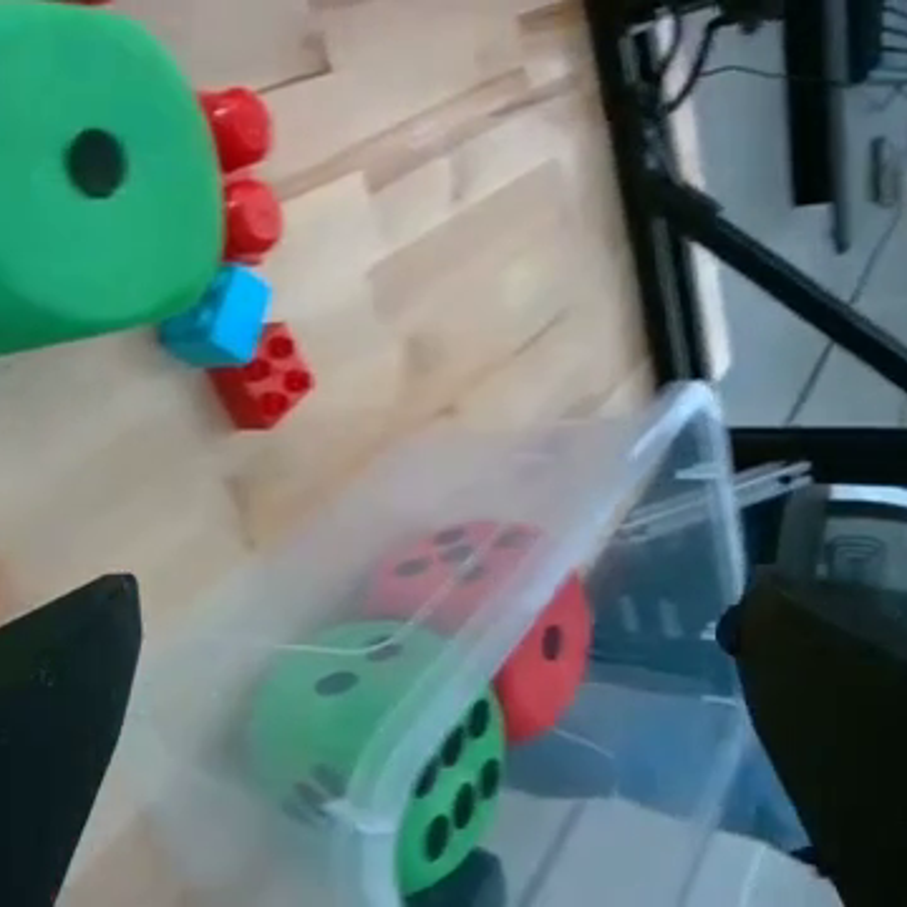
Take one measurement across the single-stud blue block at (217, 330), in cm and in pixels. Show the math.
True size ~ 4.1 cm
Opposite edges: (185, 361), (266, 286)
Apparent size = sqrt((266 - 185)**2 + (361 - 286)**2) = 110 px
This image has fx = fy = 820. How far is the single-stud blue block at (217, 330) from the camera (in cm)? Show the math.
Depth = focal length * true size / apparent size = 820 * 4.1 / 110 = 30.6 cm
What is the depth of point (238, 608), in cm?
33.8
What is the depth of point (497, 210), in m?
0.477
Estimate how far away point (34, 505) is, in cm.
27.0
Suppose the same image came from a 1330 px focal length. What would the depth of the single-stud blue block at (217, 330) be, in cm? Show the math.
Depth = focal length * true size / apparent size = 1330 * 4.1 / 110 = 49.6 cm
